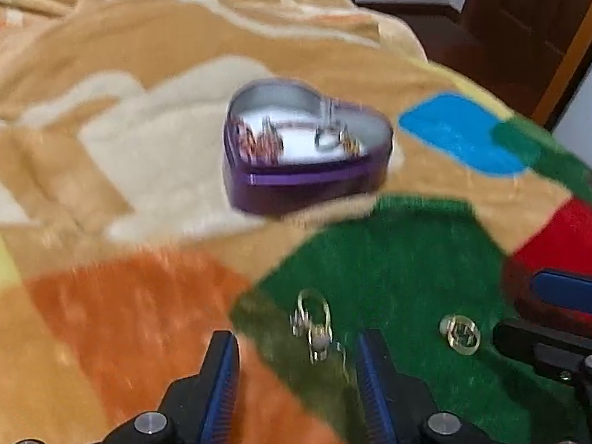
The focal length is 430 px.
A string stretched from the colourful blanket at x=47, y=251 to the heart-shaped purple tin at x=303, y=141 would measure 15 cm.
Width-wise, the heart-shaped purple tin at x=303, y=141 comes in at 9 cm.
